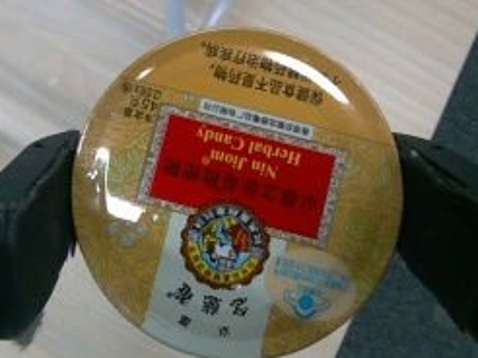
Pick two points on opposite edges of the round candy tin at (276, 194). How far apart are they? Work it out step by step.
True span ≈ 6.0 cm
Edge pixels: (74, 194), (401, 194)
Span in pixels = 401 − 74 = 327 px
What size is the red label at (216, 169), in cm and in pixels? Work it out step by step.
True span ≈ 3.2 cm
Edge pixels: (157, 154), (327, 197)
Span in pixels = √((327 − 157)² + (197 − 154)²) = 175 px
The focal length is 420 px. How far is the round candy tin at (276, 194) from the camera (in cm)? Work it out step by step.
Distance = focal length × true span / span in pixels = 420 × 6.0 / 327 = 7.7 cm
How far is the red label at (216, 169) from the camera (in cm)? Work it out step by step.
Distance = focal length × true span / span in pixels = 420 × 3.2 / 175 = 7.7 cm
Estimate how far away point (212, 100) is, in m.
0.08
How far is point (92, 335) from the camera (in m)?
0.23
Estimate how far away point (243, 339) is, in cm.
7.5
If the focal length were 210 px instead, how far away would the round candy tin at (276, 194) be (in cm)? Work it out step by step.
Distance = focal length × true span / span in pixels = 210 × 6.0 / 327 = 3.9 cm
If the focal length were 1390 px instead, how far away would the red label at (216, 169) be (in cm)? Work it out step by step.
Distance = focal length × true span / span in pixels = 1390 × 3.2 / 175 = 25.4 cm
